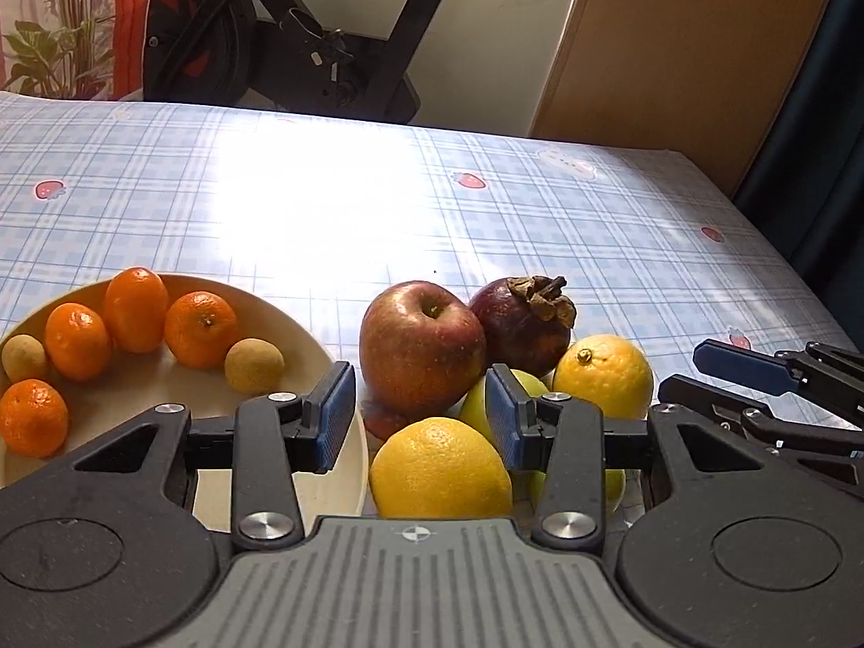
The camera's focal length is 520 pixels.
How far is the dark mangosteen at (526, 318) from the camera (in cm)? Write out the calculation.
True span ≈ 5.6 cm
Edges: (511, 276), (546, 374)
Apparent span = √((546 − 511)² + (374 − 276)²) = 104 px
Distance = focal length × true span / apparent span = 520 × 5.6 / 104 = 28.0 cm
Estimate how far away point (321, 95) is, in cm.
106.8
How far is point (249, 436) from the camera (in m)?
0.085
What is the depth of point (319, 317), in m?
0.298
